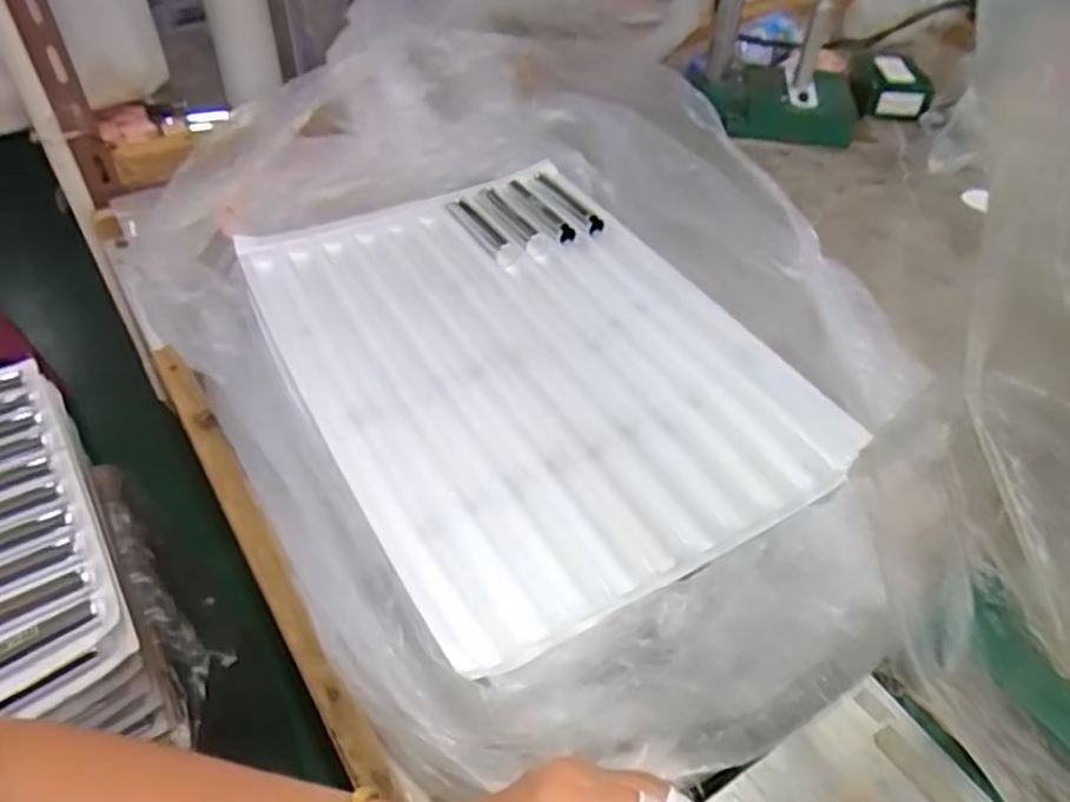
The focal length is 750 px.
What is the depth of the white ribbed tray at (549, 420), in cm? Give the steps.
Opposite edges: (238, 235), (482, 679)
Physical span: about 37.8 cm
Span in pixels = sqrt((482 - 238)^2 + (679 - 235)^2) = 507 px
Depth = focal length * physical span / span in pixels = 750 * 37.8 / 507 = 55.9 cm
